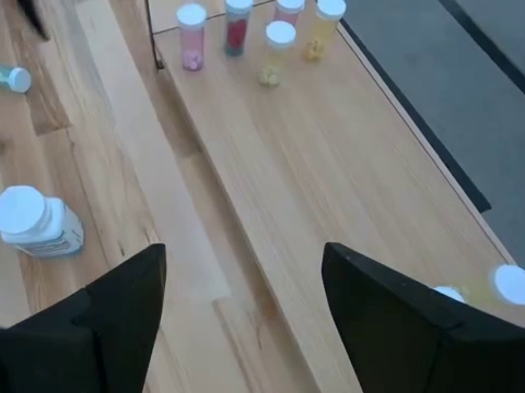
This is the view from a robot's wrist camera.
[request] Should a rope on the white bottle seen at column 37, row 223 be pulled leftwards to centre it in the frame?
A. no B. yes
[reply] A
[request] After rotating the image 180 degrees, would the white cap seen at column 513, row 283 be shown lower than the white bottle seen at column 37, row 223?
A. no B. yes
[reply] A
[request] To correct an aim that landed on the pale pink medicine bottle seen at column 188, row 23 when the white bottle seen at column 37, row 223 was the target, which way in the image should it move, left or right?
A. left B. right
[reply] A
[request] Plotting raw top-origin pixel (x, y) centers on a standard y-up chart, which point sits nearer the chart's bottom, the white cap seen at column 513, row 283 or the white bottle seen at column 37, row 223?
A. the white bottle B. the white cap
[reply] A
